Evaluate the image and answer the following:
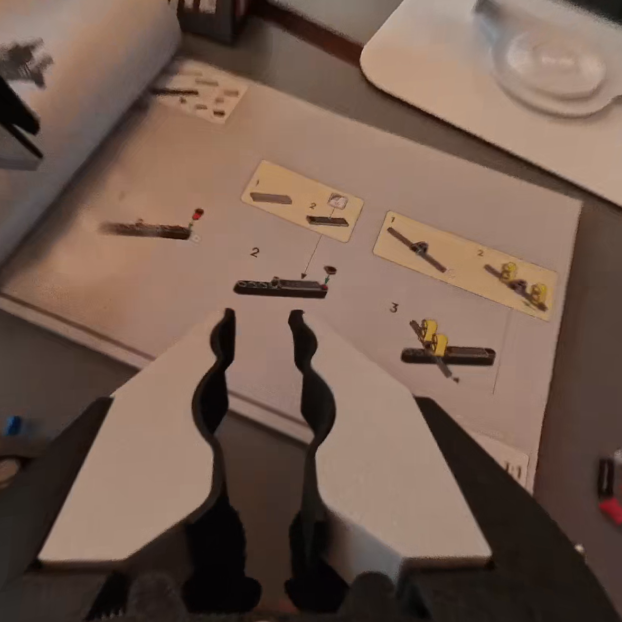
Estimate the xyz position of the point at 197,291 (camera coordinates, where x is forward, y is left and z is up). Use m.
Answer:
(0.203, 0.056, 0.008)

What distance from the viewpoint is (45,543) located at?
0.058 meters

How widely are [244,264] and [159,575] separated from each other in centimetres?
17.1

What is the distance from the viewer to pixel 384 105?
11.46 inches

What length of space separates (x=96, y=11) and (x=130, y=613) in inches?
11.27

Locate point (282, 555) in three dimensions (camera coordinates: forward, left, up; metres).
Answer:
(0.158, 0.012, -0.097)

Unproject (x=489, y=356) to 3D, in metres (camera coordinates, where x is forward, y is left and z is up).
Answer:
(0.215, -0.084, -0.024)

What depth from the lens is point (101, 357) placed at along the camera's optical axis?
0.596 feet

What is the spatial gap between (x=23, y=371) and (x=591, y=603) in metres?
0.201

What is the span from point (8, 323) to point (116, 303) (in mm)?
49

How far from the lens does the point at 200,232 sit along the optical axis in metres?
0.219

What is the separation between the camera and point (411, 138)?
0.280 m

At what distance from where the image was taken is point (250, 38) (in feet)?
0.986

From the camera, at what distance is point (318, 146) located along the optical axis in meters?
0.261

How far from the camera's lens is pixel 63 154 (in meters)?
0.207

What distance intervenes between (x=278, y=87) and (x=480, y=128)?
0.418 feet

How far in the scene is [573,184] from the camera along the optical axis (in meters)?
0.284

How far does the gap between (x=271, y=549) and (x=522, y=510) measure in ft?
0.388
